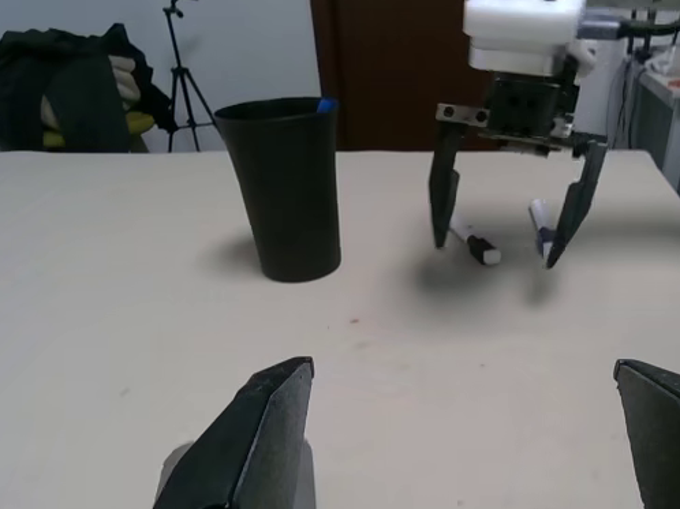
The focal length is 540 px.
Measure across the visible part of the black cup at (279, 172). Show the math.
Real size ≈ 13.2 cm
Edges: (275, 100), (286, 281)
Size in pixels = √((286 - 275)² + (281 - 100)²) = 181 px
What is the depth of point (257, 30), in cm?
206.3
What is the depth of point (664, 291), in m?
0.348
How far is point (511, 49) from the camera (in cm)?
26.4
